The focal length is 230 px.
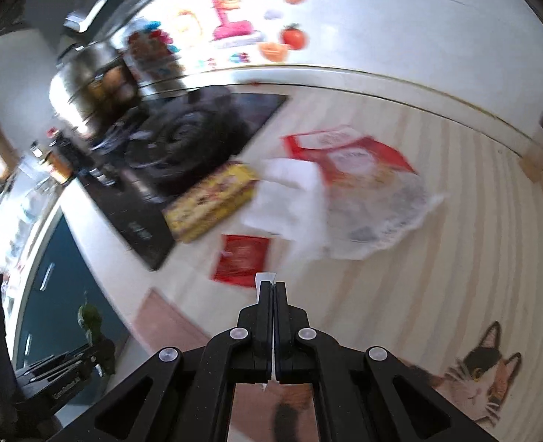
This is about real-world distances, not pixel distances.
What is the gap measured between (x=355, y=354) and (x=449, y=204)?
10.70 inches

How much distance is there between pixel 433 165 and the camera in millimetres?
263

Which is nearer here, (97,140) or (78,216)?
(78,216)

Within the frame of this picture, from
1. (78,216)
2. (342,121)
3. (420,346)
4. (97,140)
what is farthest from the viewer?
(97,140)

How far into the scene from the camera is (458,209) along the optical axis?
22.6 centimetres

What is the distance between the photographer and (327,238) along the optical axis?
23.7 centimetres

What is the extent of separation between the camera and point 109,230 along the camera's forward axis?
0.374 m

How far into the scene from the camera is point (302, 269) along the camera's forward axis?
24.4 cm

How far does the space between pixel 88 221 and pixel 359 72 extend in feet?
2.201

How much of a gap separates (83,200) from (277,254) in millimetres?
585

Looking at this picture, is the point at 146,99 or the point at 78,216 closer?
the point at 78,216

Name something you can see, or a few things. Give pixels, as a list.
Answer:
- red-and-clear bag (366, 185)

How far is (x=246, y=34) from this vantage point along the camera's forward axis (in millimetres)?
375

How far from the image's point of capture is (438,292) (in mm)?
192

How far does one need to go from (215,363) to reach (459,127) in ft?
1.540

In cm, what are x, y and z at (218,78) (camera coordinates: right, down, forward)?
(-14.6, -38.9, 52.8)

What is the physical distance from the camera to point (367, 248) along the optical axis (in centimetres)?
23.3

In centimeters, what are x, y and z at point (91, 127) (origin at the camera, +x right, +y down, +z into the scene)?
(-52.1, -27.4, 46.6)
